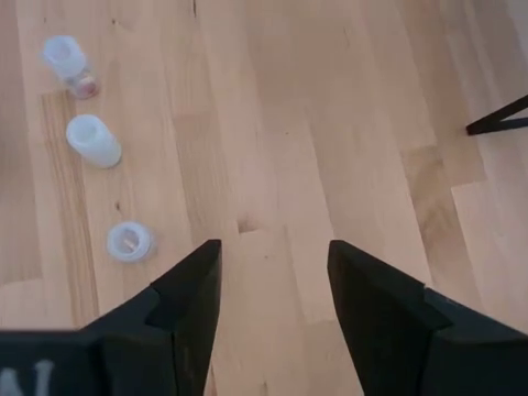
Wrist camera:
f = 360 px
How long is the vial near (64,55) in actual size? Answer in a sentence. Along its longest axis, the vial near (64,55) measures 6.5 centimetres.
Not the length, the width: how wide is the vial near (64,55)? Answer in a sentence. The vial near (64,55) measures 3.0 centimetres across.
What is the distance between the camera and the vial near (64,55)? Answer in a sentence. The distance from the camera to the vial near (64,55) is 30.7 centimetres.
